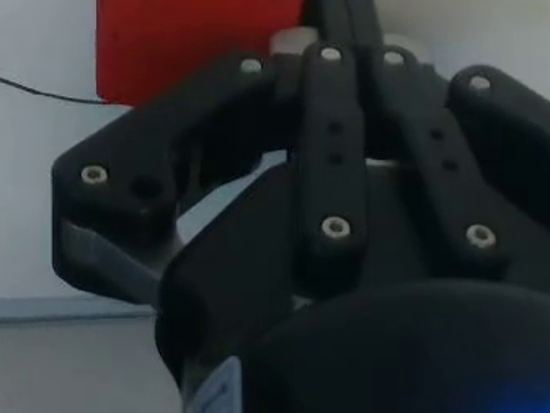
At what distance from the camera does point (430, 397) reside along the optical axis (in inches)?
4.33

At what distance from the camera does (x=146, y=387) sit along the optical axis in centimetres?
45.5

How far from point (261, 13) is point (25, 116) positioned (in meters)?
0.14

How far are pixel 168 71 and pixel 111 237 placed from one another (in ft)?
0.29

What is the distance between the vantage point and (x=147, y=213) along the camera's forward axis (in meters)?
0.15

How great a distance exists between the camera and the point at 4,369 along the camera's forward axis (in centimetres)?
45.8

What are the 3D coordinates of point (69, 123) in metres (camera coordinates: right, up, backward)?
(-0.070, 0.028, -0.334)

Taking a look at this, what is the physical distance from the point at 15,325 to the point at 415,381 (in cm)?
32.9

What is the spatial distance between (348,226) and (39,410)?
370 millimetres

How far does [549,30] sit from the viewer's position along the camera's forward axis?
286 mm

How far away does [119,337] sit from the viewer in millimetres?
429

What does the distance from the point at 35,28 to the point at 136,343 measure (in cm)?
17.0

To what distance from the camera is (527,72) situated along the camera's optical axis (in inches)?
11.70

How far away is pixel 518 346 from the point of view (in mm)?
117

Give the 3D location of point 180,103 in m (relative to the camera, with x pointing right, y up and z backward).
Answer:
(-0.017, 0.019, -0.179)

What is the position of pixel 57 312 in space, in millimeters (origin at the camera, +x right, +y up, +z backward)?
(-89, -43, -404)

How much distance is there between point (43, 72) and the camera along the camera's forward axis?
320mm
